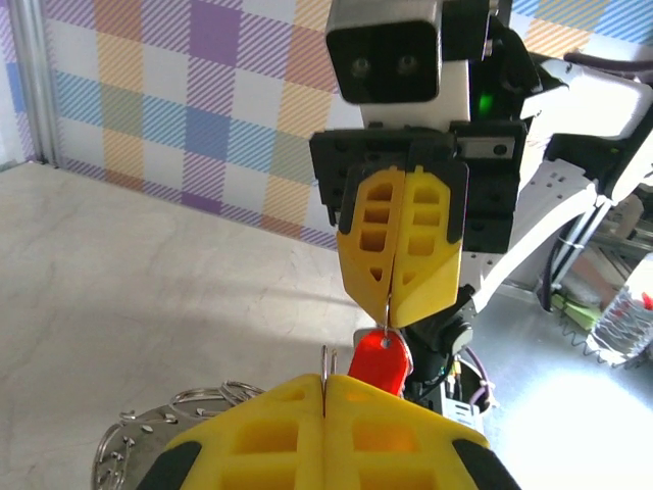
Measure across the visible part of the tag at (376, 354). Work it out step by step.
Physical size: about 2.2 cm
Edge pixels: (356, 346), (411, 370)
Size in the image = sqrt((411 - 356)^2 + (370 - 346)^2) = 60 px
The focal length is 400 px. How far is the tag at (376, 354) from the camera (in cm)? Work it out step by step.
Distance = focal length * physical size / size in the image = 400 * 2.2 / 60 = 14.7 cm
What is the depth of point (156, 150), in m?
0.804
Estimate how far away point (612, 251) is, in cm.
103.9
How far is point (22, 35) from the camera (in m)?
0.707
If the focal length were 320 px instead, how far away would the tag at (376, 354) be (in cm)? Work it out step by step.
Distance = focal length * physical size / size in the image = 320 * 2.2 / 60 = 11.7 cm
